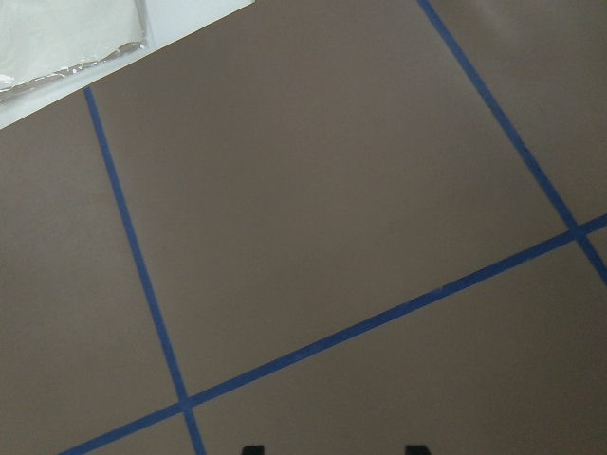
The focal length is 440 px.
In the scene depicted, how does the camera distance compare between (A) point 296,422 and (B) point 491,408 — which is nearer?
(B) point 491,408

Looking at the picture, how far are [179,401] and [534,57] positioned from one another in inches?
19.47

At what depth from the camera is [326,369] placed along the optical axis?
41.0 centimetres

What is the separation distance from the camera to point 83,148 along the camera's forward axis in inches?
20.50

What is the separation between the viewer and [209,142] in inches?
19.39

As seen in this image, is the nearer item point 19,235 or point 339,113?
point 339,113

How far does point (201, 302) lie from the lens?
1.470 feet

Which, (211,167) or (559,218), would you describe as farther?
(211,167)

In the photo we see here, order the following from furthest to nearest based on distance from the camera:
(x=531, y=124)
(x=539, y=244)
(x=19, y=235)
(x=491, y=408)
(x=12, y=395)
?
(x=19, y=235) > (x=12, y=395) > (x=531, y=124) > (x=539, y=244) > (x=491, y=408)

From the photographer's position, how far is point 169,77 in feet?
1.719

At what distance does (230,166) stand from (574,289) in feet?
1.158

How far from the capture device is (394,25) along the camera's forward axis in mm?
488

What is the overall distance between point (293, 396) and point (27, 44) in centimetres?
62.2

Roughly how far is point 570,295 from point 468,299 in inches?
3.41

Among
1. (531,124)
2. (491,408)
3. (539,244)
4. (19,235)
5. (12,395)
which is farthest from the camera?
(19,235)

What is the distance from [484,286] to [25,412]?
476mm

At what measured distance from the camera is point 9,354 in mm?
473

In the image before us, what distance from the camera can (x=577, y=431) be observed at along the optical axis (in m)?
0.361

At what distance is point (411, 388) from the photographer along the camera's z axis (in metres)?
0.393

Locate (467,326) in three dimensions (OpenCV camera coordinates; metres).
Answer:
(0.147, 0.087, 0.397)

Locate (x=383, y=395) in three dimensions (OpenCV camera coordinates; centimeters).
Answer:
(7.1, 14.9, 39.6)

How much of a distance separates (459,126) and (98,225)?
40.2cm

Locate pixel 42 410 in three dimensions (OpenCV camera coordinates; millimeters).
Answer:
(-269, 186, 450)
